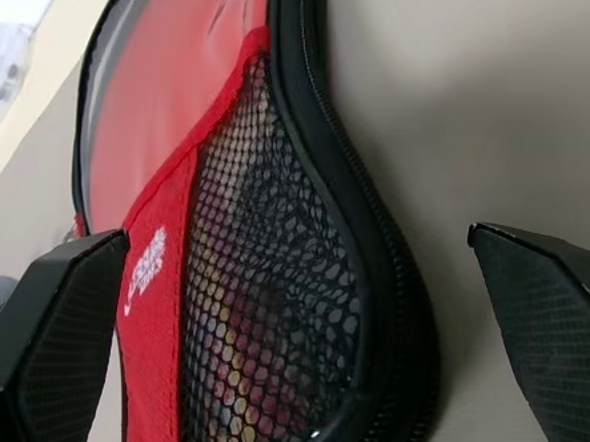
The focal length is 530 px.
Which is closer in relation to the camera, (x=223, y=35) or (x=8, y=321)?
(x=8, y=321)

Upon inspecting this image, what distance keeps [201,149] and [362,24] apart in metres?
0.063

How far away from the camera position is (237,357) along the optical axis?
0.129 meters

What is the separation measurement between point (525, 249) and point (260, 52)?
9.3 centimetres

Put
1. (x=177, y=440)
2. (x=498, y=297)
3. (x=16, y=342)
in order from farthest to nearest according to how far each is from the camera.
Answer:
(x=177, y=440) → (x=498, y=297) → (x=16, y=342)

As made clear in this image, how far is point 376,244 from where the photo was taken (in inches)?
4.19

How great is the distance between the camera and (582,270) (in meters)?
0.079

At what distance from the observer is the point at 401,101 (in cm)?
14.0

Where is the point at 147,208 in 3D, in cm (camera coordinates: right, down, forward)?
(-5.4, -0.5, 18.9)

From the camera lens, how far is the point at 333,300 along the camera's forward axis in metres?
0.108

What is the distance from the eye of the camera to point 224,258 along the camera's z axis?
5.65 inches

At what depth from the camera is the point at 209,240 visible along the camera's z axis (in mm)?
151

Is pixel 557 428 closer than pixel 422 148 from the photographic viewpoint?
Yes

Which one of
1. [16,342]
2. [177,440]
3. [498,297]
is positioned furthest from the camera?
[177,440]

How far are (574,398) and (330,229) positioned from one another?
5.0 cm

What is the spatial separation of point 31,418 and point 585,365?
0.071 m

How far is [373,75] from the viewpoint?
15.0cm

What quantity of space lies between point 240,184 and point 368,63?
0.167ft

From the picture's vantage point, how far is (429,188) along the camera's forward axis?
12.7 cm

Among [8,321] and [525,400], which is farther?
[525,400]

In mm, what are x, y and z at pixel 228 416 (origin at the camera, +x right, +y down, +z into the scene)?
(-16, 47, 126)

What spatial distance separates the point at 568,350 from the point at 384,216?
41 millimetres

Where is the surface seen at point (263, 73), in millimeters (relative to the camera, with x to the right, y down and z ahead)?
(-9, -41, 145)
